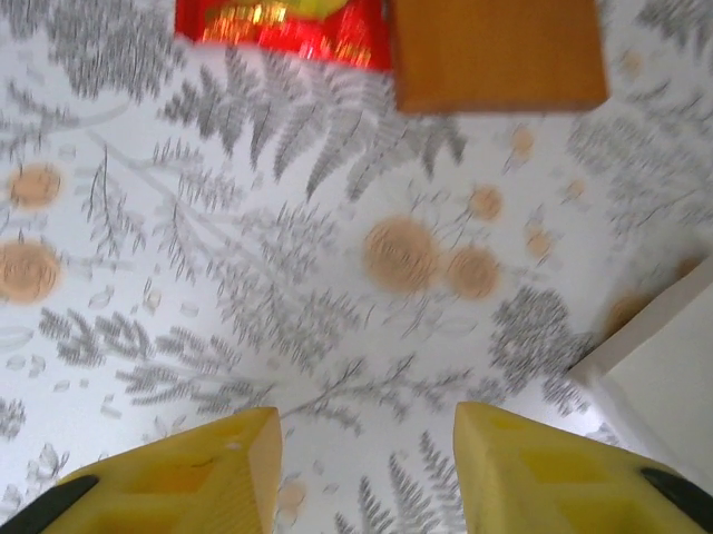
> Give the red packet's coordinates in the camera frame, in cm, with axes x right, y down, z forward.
(-0.4, -11.6, 21.5)
